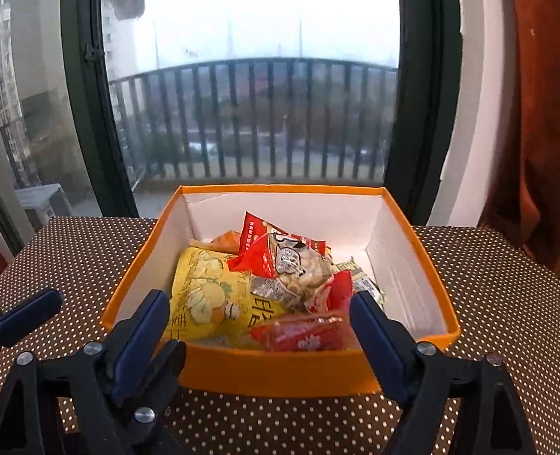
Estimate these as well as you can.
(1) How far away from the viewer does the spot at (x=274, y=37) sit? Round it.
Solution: 18 in.
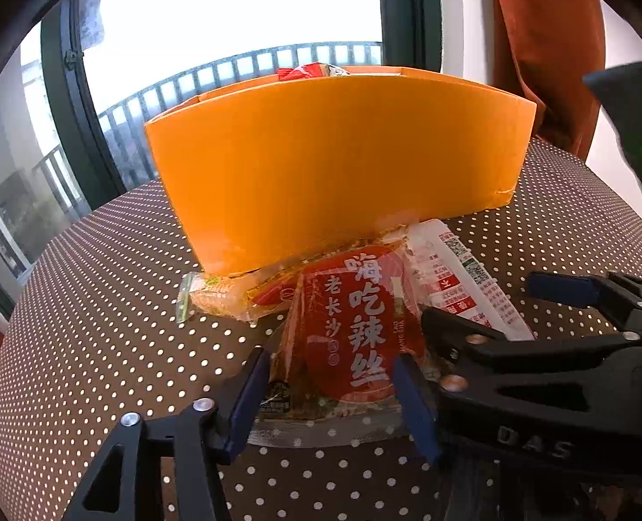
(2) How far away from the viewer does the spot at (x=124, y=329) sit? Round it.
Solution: 6 in.
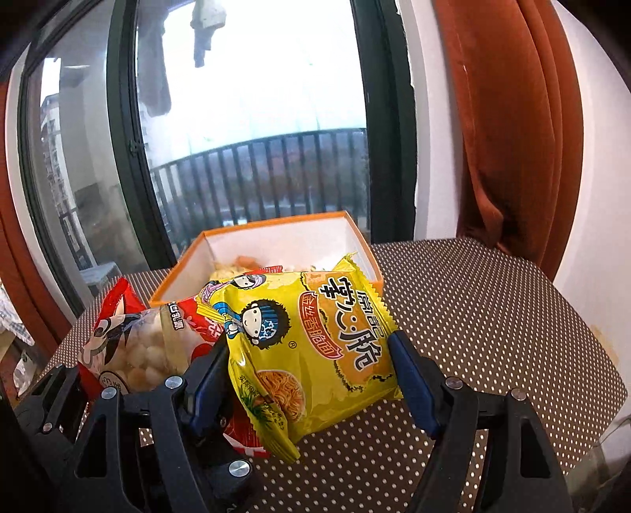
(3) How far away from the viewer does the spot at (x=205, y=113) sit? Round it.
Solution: 22 in.
